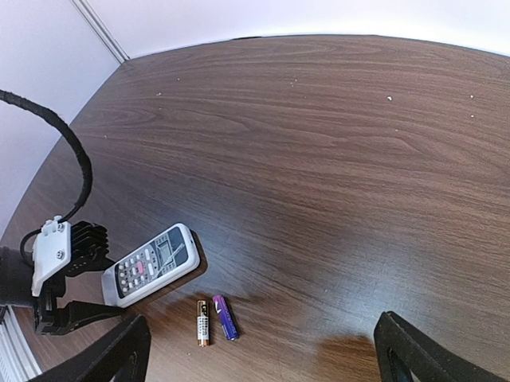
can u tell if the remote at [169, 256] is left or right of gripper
left
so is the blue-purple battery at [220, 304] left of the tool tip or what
yes
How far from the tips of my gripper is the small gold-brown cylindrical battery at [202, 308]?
15.8 centimetres
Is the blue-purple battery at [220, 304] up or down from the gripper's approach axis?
down
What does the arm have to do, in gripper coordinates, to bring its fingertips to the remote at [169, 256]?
9.4 centimetres left, then 8.0 centimetres down, then 14.9 centimetres forward
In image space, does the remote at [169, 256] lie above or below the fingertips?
above
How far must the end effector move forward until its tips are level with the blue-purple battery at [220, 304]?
10.3 centimetres
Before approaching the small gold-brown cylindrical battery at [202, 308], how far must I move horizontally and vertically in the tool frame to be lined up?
5.4 centimetres left, then 10.6 centimetres down
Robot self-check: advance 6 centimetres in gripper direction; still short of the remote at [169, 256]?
yes
